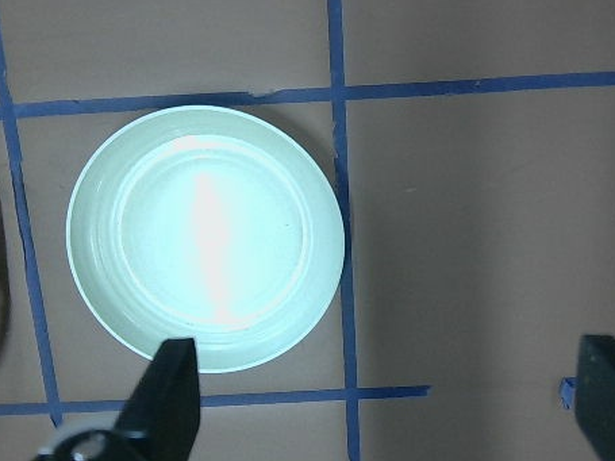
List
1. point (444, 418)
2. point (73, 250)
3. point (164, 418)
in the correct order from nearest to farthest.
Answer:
1. point (164, 418)
2. point (73, 250)
3. point (444, 418)

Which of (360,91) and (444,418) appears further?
(444,418)

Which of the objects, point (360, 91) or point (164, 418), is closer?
point (164, 418)

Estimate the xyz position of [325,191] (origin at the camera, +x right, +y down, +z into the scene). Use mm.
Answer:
(13, -28, 448)

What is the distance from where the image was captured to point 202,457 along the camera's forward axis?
53.1 cm

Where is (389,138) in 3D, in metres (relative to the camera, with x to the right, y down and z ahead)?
(0.060, -0.067, 0.455)

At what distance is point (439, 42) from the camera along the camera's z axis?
0.436 meters

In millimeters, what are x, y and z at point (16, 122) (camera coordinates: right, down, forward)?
(-210, -78, 465)

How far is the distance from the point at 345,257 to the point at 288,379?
111 millimetres

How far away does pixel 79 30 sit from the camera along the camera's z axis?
44.5 cm

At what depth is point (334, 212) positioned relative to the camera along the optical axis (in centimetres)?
45.2

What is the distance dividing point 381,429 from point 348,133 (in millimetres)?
241

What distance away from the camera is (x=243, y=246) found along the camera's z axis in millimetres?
475

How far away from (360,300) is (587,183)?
7.53 inches

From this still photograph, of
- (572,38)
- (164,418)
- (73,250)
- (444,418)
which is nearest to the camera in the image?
(164,418)

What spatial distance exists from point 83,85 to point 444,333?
1.069 feet

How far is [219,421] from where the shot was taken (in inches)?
20.54

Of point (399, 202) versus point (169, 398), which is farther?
point (399, 202)

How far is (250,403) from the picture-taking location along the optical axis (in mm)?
517

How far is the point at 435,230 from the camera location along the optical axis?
1.547ft

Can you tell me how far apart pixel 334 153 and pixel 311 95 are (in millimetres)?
45

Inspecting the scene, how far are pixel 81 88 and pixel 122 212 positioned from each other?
93mm

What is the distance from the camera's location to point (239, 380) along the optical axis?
51.1cm
